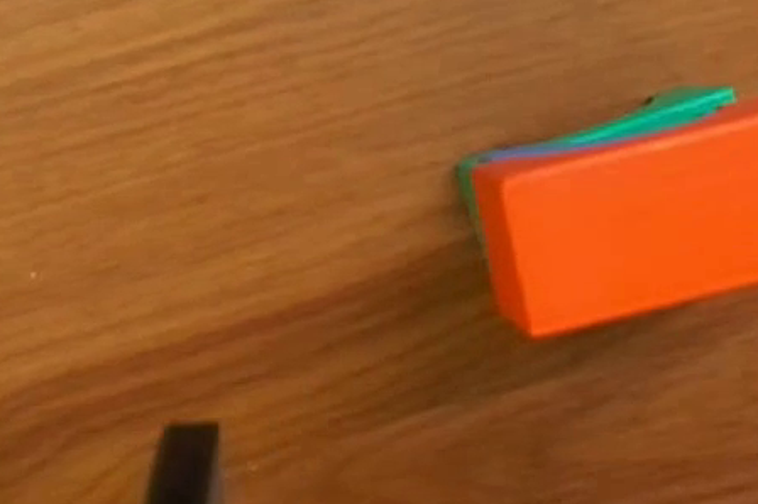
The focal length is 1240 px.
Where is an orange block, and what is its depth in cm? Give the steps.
Position in the image: (665, 219)
Edges: (649, 137), (686, 300)
Span in the image = √((686 − 649)² + (300 − 137)²) = 167 px
Actual span ≈ 3.4 cm
Distance from the camera = focal length × actual span ÷ span in the image = 1240 × 3.4 ÷ 167 = 25.2 cm
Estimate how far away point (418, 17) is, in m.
0.30
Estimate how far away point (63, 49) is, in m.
0.30
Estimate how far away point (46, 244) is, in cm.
30.5
